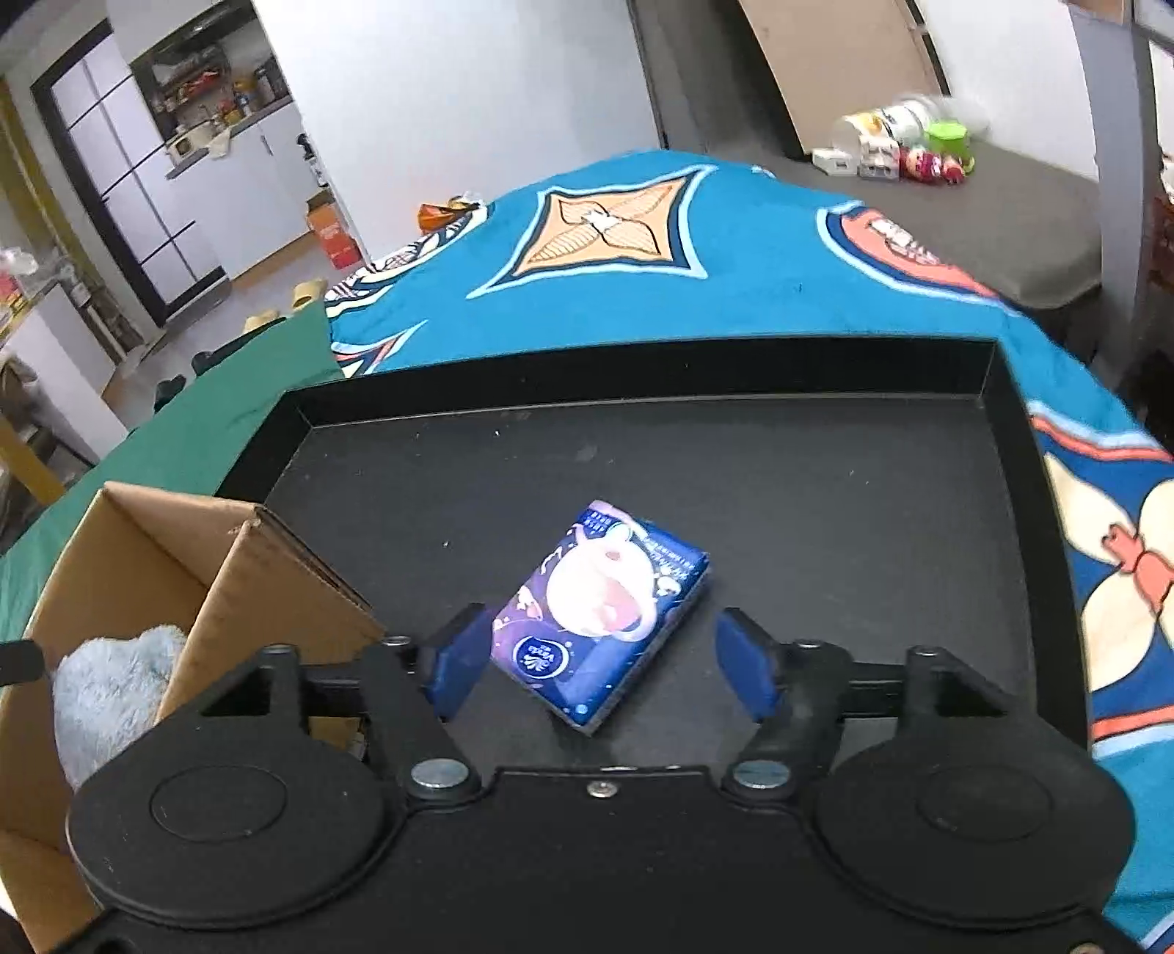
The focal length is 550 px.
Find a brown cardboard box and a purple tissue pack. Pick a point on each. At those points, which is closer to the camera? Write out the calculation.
Brown cardboard box: pixel (140, 584), depth ≈ 20.0 cm
Purple tissue pack: pixel (609, 594), depth ≈ 17.9 cm
Comparison: 17.9 < 20.0
Closer to the camera: purple tissue pack
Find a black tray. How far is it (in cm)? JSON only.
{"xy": [862, 488], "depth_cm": 19.9}
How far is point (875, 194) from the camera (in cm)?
43.2
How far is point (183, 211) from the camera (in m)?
2.032
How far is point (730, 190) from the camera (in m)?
0.397
